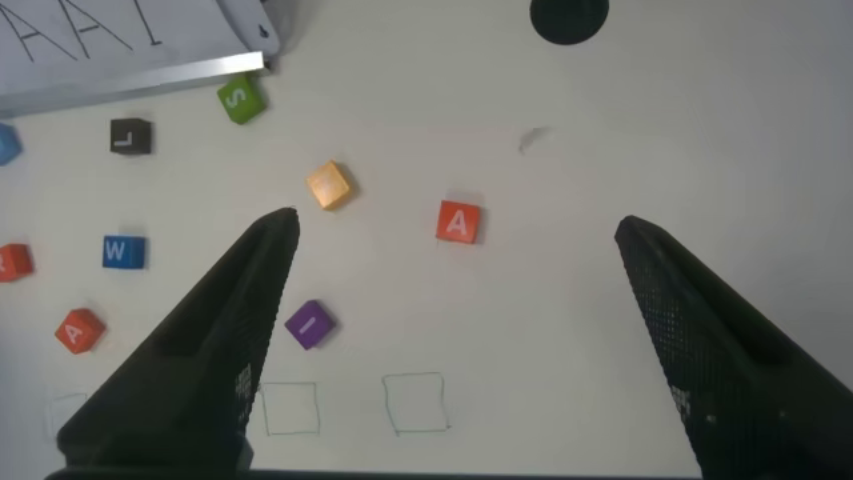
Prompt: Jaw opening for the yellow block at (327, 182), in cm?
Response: roughly 2.7 centimeters

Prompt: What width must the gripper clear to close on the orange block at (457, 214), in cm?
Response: Something like 3.1 centimeters.

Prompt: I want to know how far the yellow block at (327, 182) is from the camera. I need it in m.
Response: The yellow block at (327, 182) sits about 0.352 meters away.

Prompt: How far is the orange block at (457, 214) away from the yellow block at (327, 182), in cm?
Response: Roughly 10.9 centimeters.

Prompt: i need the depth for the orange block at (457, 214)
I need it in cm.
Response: Roughly 33.5 centimeters.

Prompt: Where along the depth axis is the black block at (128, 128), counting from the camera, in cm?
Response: 38.4 centimeters.

